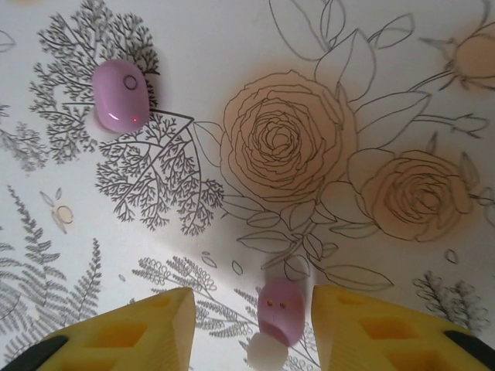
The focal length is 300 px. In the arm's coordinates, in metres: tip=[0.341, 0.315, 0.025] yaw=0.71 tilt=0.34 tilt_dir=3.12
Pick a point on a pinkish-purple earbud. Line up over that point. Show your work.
Pinkish-purple earbud: at (280, 318)
Spot straight below the gripper: (259, 286)
Gap right in the picture ≈ 0.008 m
Gap up in the picture ≈ -0.006 m
Picture right, in the arm's axes = (cos(yaw), sin(yaw)) = (cos(0.71), sin(0.71)) = (0.758, 0.652)
Picture up, in the arm's axes = (-sin(yaw), cos(yaw)) = (-0.652, 0.758)
Move = gap right * picture right + gap up * picture up = 0.008 * (0.758, 0.652) + (-0.006) * (-0.652, 0.758) = (0.010, 0.001) m
New position = tip + move = (0.341, 0.315) + (0.010, 0.001) = (0.351, 0.316) m
Length of the move = sqrt(0.010^2 + 0.001^2) = 0.010 m
Lined up already (within 0.02 m)? 0.010 < 0.02, so yes
